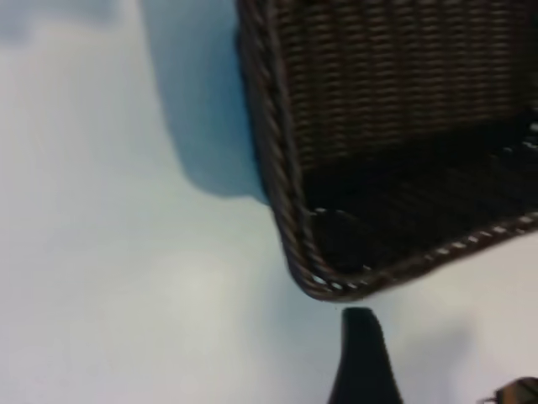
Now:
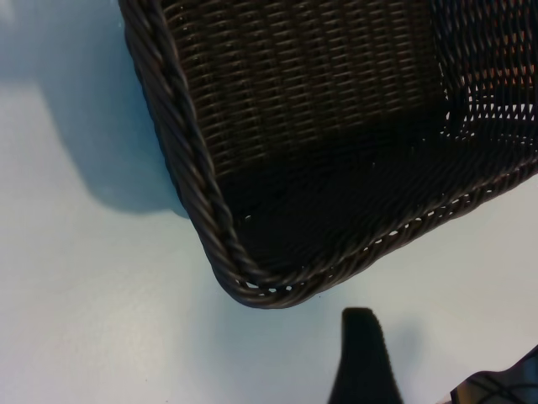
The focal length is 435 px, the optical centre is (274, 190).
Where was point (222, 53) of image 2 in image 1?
[318, 55]
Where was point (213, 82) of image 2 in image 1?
[306, 82]
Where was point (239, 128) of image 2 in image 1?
[325, 126]
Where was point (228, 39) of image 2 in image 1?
[325, 42]
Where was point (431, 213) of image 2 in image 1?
[502, 229]
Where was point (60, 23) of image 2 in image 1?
[180, 22]
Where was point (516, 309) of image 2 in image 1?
out of view
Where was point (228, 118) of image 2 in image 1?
[316, 116]
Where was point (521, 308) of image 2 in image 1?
out of view
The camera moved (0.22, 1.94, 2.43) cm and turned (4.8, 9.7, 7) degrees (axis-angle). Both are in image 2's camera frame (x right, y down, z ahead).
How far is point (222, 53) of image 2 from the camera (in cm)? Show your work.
Match in image 1: (318, 55)
Lens distortion: small
With the camera's turn undone = (318, 55) rotated by (-4.8, -9.7, -7) degrees = (230, 94)
Shift in y = 94 − 53 = 41 px
Pixels from centre = 94 − 190 = -96 px
Depth = (focal length × move down − pixels from centre × move ahead) ÷ shift = (435 × 1.94 − (-96) × 2.43) ÷ 41 = (843.9 − (-233.28)) ÷ 41 = 1077.18 ÷ 41 = 26.3 cm
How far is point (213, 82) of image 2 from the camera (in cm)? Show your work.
Match in image 1: (306, 82)
Lens distortion: small
With the camera's turn undone = (306, 82) rotated by (-4.8, -9.7, -7) degrees = (221, 121)
Shift in y = 121 − 82 = 39 px
Pixels from centre = 121 − 190 = -69 px
Depth = (focal length × move down − pixels from centre × move ahead) ÷ shift = (435 × 1.94 − (-69) × 2.43) ÷ 39 = (843.9 − (-167.67)) ÷ 39 = 1011.57 ÷ 39 = 25.9 cm
